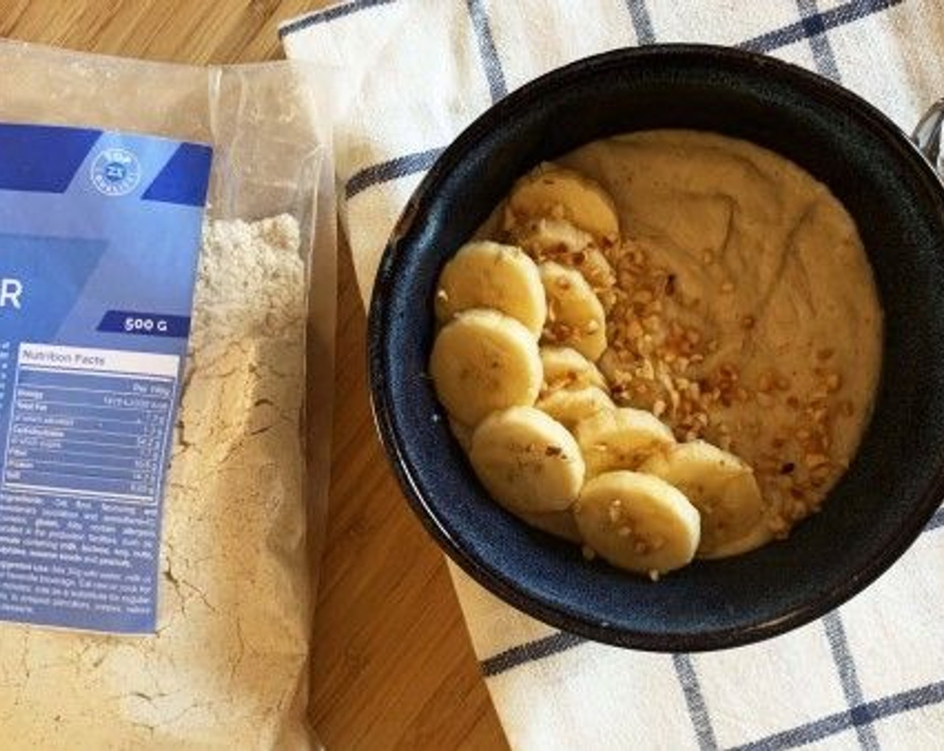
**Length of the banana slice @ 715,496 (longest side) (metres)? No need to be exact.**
0.03

